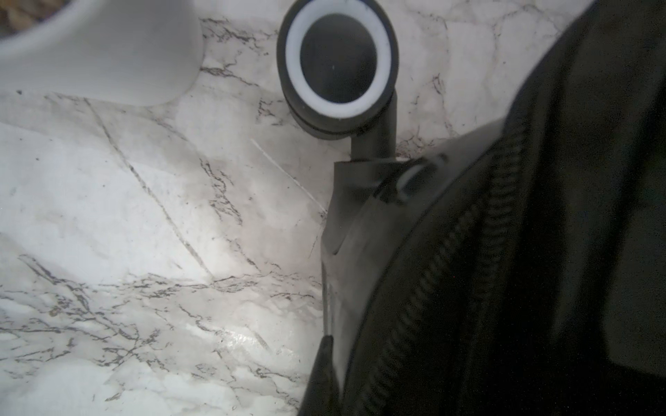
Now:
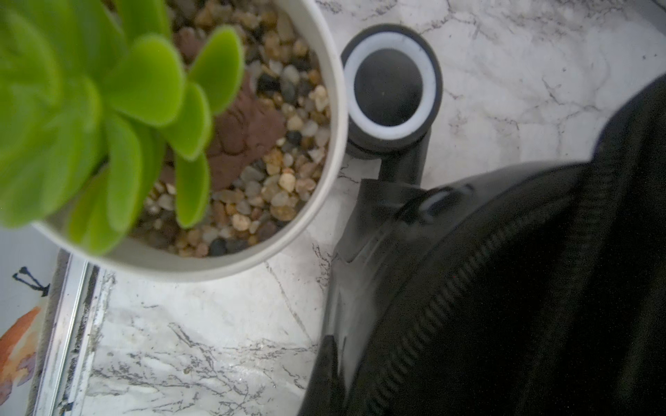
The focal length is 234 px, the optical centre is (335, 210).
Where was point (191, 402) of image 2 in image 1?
[66, 350]
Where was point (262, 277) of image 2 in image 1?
[138, 199]
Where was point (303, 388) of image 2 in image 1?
[208, 330]
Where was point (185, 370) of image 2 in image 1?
[52, 312]
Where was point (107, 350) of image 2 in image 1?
out of view
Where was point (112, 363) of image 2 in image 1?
out of view
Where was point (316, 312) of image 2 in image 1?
[214, 242]
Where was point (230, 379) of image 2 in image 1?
[114, 321]
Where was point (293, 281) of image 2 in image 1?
[180, 204]
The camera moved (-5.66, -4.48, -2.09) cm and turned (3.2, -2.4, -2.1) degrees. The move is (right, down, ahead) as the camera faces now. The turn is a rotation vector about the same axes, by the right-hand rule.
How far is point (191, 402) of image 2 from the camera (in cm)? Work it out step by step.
In image 1: (66, 350)
Lens distortion: small, but non-square pixels can throw off triangulation
Depth: about 15.9 cm
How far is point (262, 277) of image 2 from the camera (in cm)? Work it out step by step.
In image 1: (138, 199)
Lens distortion: small
Without the rotation = (138, 199) rotated by (-3.2, 2.4, 2.1) degrees = (155, 205)
Disparity in x = 155 - 262 = -107 px
Pixels from centre = 155 - 335 = -180 px
Depth = (focal length * move right - pixels from centre * move ahead) / disparity = (234 * (-5.66) - (-180) * (-2.09)) / (-107) = (-1324.44 - 376.2) / (-107) = -1700.64 / (-107) = 15.9 cm
